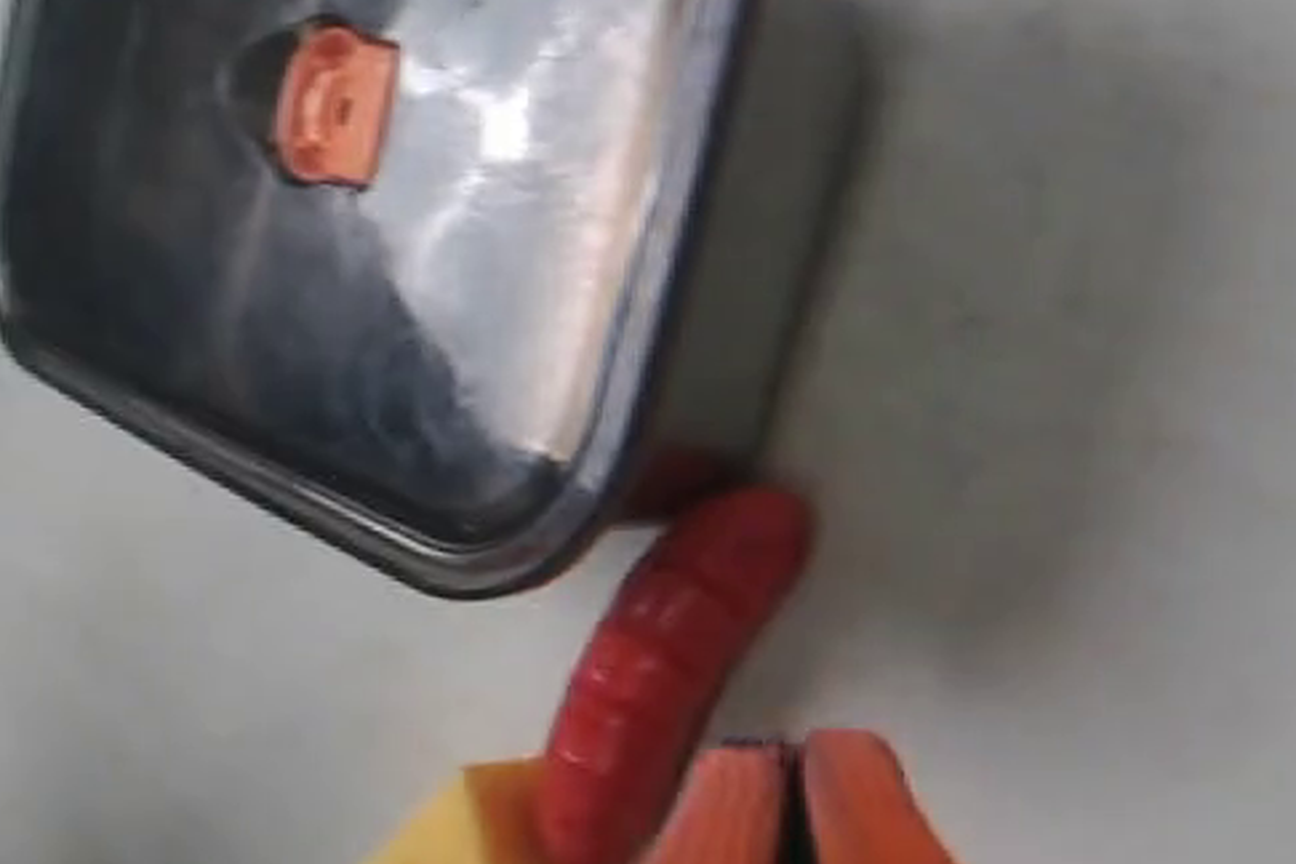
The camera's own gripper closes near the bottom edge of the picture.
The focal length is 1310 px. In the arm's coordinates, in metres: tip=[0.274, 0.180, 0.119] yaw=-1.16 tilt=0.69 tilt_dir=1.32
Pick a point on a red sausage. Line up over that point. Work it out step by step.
Red sausage: at (702, 596)
Where the gripper would land: (1202, 696)
Gap right in the image ≈ -0.094 m
Gap up in the image ≈ 0.015 m
Image right, in the arm's axes = (cos(yaw), sin(yaw)) = (cos(-1.16), sin(-1.16)) = (0.399, -0.917)
Image up, in the arm's axes = (-sin(yaw), cos(yaw)) = (0.917, 0.399)
Move = gap right × image right + gap up × image up = -0.094 × (0.399, -0.917) + 0.015 × (0.917, 0.399) = (-0.024, 0.092) m
New position = tip + move = (0.274, 0.180) + (-0.024, 0.092) = (0.250, 0.272) m
Distance to move = √((-0.024)² + 0.092²) = 0.095 m
Lined up before the move (within 0.02 m)? 0.095 ≥ 0.02, so no
